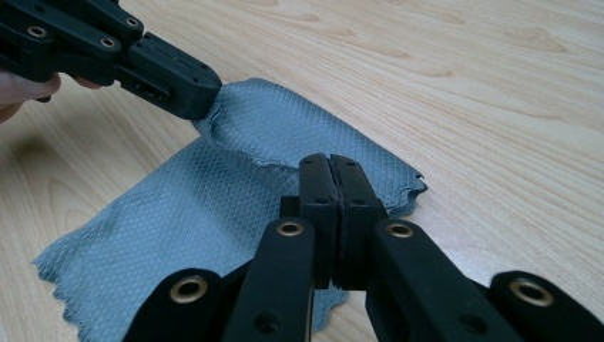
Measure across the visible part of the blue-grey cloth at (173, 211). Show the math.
Physical size ≈ 17.2 cm
Endpoints: (39, 271), (356, 131)
Apparent size = √((356 - 39)² + (271 - 131)²) = 347 px
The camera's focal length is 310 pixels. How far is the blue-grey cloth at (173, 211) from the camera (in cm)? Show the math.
Distance from the camera = focal length × physical size / apparent size = 310 × 17.2 / 347 = 15.4 cm
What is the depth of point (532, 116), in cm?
17.6
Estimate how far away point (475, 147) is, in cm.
16.8
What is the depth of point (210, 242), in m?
0.15
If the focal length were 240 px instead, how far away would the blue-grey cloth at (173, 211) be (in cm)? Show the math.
Distance from the camera = focal length × physical size / apparent size = 240 × 17.2 / 347 = 11.9 cm
